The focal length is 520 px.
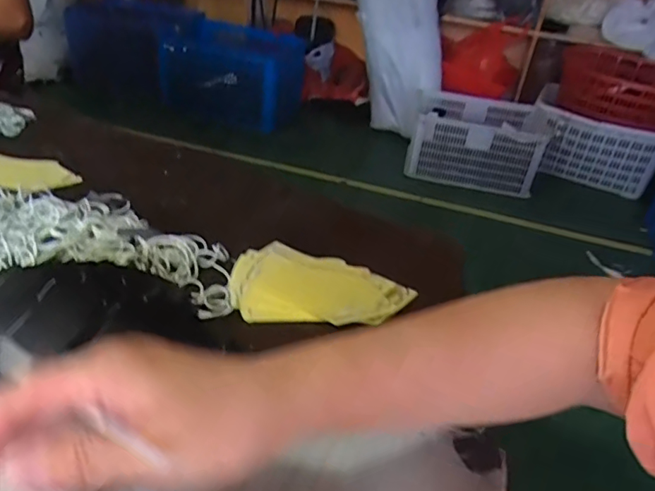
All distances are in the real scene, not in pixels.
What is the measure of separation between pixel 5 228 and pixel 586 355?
519 millimetres

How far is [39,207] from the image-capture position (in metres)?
0.543

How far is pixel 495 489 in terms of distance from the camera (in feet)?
1.092

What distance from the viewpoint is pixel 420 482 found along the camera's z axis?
33.2 centimetres

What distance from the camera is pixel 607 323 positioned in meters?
0.308

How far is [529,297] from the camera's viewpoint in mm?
335

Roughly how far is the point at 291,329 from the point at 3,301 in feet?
0.715

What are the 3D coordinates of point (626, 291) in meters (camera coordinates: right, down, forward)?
(0.177, 0.027, 0.311)

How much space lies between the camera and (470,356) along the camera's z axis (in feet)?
0.986

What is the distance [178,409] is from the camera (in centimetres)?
21.9

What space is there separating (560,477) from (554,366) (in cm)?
94.5

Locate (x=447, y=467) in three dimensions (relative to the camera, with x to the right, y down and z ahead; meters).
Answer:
(0.079, 0.145, 0.343)

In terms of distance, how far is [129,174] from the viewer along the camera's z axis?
677 mm

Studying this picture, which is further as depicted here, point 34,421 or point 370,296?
point 370,296

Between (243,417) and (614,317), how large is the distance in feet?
0.727

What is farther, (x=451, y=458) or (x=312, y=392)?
(x=451, y=458)

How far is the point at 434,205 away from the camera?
272.0 centimetres

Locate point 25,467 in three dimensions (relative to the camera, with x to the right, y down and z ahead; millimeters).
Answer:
(-120, 88, 208)

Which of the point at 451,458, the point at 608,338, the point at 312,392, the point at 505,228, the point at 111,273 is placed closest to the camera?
the point at 312,392

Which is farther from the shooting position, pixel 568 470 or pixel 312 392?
pixel 568 470

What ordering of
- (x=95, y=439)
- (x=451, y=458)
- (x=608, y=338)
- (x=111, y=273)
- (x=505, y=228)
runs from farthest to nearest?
(x=505, y=228) → (x=111, y=273) → (x=451, y=458) → (x=608, y=338) → (x=95, y=439)

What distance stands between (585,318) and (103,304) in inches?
13.16

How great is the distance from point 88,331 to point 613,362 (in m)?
0.335
